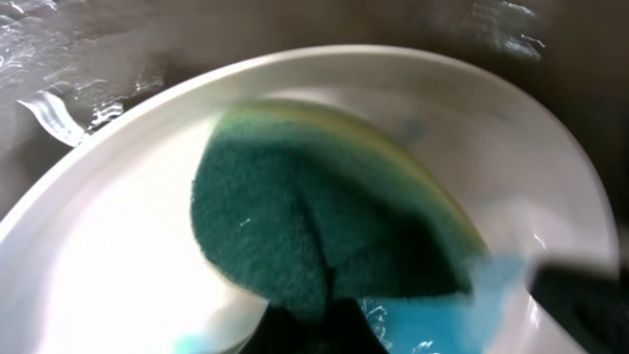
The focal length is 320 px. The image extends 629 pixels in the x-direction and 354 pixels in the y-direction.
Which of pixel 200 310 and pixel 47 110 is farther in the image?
pixel 200 310

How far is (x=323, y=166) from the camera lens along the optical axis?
0.289 ft

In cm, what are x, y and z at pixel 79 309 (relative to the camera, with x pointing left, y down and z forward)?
(6.6, 3.7, 8.9)

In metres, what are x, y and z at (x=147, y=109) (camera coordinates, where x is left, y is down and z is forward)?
(0.041, -0.017, 0.078)

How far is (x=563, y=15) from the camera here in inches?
3.83

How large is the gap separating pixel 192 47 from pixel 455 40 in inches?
2.85

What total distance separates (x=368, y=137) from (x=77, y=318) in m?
0.097

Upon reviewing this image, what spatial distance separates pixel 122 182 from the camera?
0.083 metres

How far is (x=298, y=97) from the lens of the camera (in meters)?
0.084

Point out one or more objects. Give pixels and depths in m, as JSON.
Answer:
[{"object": "sponge", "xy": [314, 216], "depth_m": 0.090}, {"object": "liquid", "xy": [433, 320], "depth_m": 0.115}]

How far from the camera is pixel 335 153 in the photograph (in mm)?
88

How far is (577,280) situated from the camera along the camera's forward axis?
0.352ft

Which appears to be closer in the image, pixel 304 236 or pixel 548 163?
pixel 304 236

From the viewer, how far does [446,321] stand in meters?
0.116

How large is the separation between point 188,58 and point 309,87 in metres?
0.031

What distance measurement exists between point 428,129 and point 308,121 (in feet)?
0.130

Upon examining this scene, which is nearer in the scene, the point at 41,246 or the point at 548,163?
the point at 41,246

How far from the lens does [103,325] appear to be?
3.57 inches
